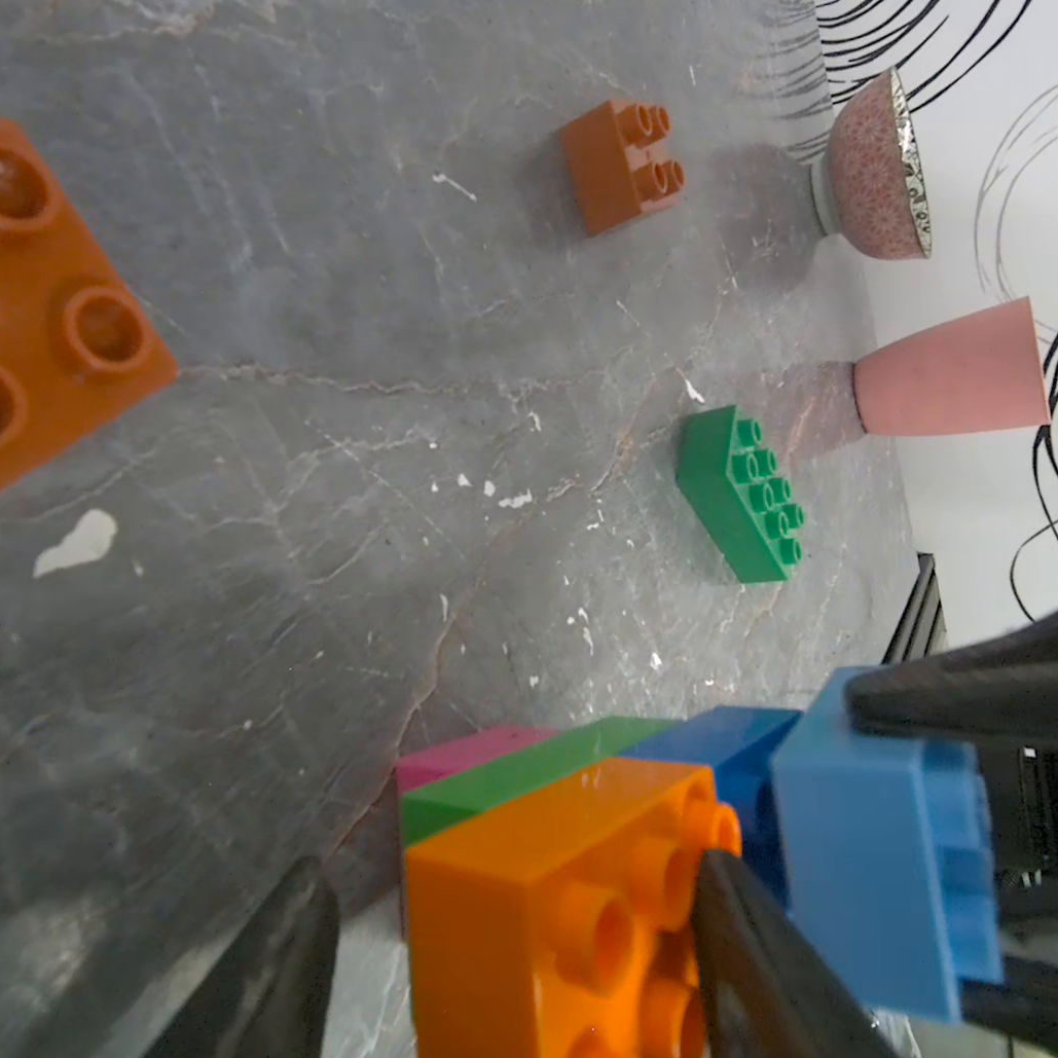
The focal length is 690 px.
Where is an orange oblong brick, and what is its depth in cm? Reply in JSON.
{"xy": [553, 885], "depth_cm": 7.3}
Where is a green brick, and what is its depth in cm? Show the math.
Pixel: (732, 483)
Edge pixels: (697, 413), (783, 579)
Size in pixels = sqrt((783 - 697)**2 + (579 - 413)**2) = 187 px
True size ~ 6.9 cm
Distance from the camera = focal length * true size / size in pixels = 690 * 6.9 / 187 = 25.5 cm
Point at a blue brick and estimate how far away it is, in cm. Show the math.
Pixel: (882, 813)
Edge pixels: (785, 859), (989, 834)
Size in pixels = sqrt((989 - 785)**2 + (859 - 834)**2) = 206 px
True size ~ 2.7 cm
Distance from the camera = focal length * true size / size in pixels = 690 * 2.7 / 206 = 9.0 cm
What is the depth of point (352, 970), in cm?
11.8
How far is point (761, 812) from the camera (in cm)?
11.1
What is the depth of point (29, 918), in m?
0.08
